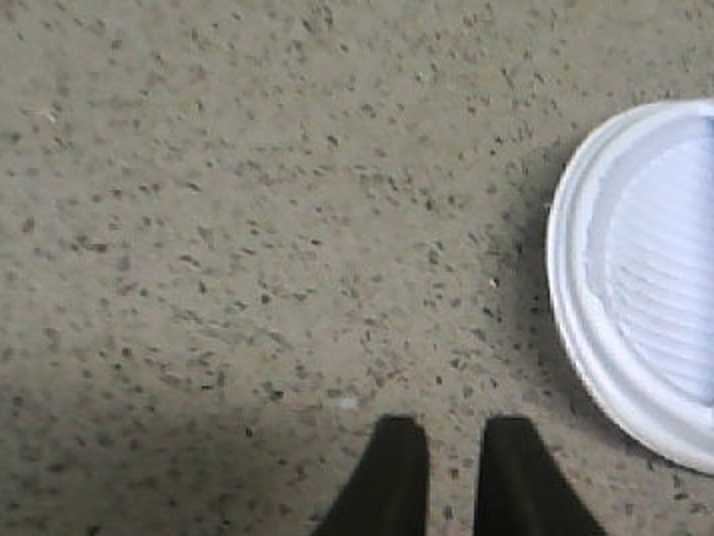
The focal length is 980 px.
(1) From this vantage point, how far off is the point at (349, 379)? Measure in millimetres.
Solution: About 218 millimetres from the camera.
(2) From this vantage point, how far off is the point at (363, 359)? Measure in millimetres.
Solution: About 221 millimetres from the camera.
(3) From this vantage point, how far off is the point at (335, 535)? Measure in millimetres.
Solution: About 87 millimetres from the camera.
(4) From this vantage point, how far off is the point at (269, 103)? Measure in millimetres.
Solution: About 243 millimetres from the camera.
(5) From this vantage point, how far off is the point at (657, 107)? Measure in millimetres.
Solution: About 233 millimetres from the camera.
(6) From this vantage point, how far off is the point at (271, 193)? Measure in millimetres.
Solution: About 233 millimetres from the camera.
